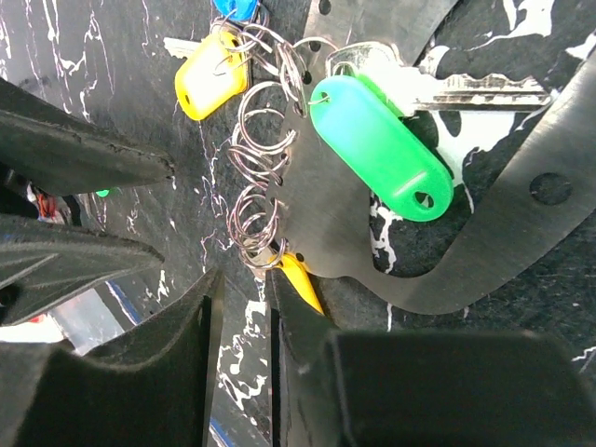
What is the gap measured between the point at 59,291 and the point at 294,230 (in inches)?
3.91

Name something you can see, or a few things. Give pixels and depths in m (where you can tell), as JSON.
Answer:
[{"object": "green-tagged key", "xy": [380, 140], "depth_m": 0.109}, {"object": "yellow key", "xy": [298, 279]}]

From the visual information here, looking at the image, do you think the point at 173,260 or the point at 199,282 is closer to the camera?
the point at 199,282

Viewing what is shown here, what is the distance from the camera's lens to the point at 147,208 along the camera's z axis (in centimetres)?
24.8

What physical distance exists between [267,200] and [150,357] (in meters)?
0.105

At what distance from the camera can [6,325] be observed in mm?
156

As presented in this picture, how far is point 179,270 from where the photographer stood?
251 mm

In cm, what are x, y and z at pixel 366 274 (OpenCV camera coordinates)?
(2.3, 1.8, 14.2)

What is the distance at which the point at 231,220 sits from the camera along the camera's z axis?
18.7cm

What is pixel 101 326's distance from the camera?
1.575 feet

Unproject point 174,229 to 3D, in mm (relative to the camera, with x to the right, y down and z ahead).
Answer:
(-73, 4, 234)

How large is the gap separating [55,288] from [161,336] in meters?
0.104

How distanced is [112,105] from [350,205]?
0.166 meters

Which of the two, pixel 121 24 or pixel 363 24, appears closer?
pixel 363 24

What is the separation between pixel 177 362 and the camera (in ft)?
0.247

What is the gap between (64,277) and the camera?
15.2 cm

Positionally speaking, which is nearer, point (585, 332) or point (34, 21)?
point (585, 332)

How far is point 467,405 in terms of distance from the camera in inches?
1.24
